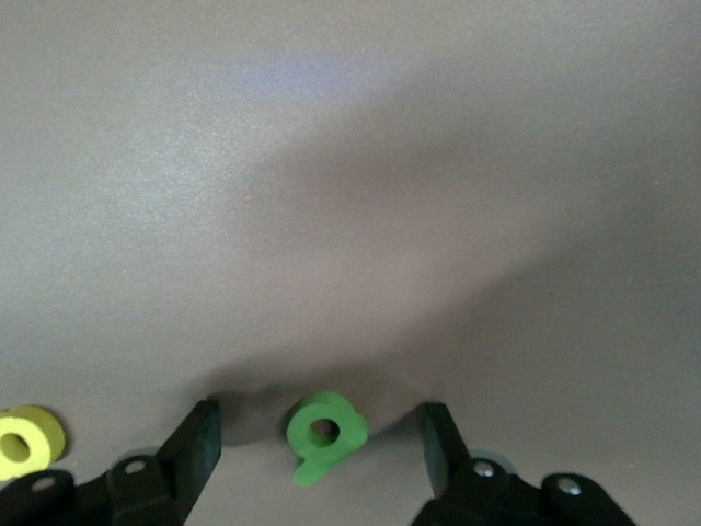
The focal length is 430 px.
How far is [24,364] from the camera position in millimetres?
148

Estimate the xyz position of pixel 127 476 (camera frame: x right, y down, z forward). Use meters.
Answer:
(-0.057, 0.053, 0.106)

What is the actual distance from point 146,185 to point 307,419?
9.2cm

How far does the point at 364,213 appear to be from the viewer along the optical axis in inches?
5.23

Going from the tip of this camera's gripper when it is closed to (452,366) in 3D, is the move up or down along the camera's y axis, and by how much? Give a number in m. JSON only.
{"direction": "up", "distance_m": 0.025}

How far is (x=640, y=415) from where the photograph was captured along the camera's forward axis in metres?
0.145

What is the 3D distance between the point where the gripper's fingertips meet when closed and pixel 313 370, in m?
0.030

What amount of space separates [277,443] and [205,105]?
11.6 cm

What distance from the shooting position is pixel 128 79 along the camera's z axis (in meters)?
0.126

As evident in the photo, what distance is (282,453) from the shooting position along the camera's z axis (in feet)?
0.501

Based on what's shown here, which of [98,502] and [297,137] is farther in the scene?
[297,137]

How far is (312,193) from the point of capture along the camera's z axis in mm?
132

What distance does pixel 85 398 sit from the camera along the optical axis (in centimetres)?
15.0

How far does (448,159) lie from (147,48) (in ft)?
0.313

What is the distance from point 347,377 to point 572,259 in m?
0.083

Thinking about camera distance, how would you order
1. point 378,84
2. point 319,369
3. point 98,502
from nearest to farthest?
1. point 98,502
2. point 378,84
3. point 319,369

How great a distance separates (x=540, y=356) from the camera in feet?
0.465

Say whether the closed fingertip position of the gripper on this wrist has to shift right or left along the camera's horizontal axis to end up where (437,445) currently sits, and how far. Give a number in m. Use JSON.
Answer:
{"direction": "right", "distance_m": 0.036}

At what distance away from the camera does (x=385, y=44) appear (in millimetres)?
122

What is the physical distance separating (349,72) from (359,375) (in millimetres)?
96

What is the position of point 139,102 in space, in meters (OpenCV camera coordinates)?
(-0.065, -0.049, 0.128)

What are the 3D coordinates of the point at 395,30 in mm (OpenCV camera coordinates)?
(12, -68, 121)

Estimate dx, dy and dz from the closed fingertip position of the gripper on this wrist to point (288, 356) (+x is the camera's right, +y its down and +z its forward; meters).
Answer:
(-0.011, -0.028, -0.020)

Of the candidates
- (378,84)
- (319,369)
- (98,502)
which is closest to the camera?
(98,502)

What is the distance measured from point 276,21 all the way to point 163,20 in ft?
0.109

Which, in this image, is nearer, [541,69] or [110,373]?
[541,69]
